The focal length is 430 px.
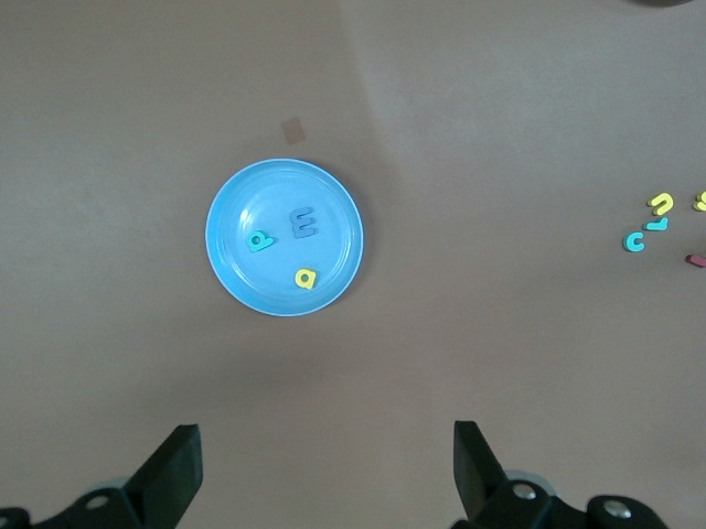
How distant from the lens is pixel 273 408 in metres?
0.60

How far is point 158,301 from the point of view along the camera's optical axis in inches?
22.61

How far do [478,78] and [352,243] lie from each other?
25.4cm

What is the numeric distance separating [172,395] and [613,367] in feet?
2.00

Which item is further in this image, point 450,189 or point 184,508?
point 450,189

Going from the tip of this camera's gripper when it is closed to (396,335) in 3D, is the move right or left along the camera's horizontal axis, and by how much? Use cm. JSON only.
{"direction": "right", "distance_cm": 6.4}

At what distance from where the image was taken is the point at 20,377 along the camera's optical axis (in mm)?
596

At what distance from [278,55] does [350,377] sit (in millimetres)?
425

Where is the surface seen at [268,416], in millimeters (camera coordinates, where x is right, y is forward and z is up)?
(-123, 599, -206)

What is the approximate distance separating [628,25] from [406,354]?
1.602 ft

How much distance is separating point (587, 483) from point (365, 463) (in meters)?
0.32

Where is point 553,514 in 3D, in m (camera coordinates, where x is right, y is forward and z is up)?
(0.046, 0.098, -0.057)

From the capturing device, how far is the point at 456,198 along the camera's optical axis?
54.6 centimetres

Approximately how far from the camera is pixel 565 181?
1.772 ft

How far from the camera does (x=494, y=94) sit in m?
0.52

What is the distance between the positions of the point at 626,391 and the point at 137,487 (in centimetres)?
64.6

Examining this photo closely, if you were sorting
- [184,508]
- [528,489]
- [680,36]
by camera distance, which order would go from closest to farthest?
[528,489]
[184,508]
[680,36]

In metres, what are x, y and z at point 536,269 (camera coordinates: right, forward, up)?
(0.236, 0.559, 0.000)

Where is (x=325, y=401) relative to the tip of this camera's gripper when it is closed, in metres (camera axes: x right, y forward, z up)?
(-0.032, 0.429, -0.122)

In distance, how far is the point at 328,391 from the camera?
0.59 meters

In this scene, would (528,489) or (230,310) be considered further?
(230,310)

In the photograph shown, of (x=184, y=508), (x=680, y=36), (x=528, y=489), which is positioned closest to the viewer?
(x=528, y=489)

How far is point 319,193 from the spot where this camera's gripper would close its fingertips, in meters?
0.41

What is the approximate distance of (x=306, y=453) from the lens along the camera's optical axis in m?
0.61

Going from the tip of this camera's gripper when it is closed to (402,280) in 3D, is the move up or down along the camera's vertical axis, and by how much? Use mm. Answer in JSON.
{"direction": "up", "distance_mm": 48}

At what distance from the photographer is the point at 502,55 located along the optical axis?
517mm

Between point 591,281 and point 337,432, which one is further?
point 337,432
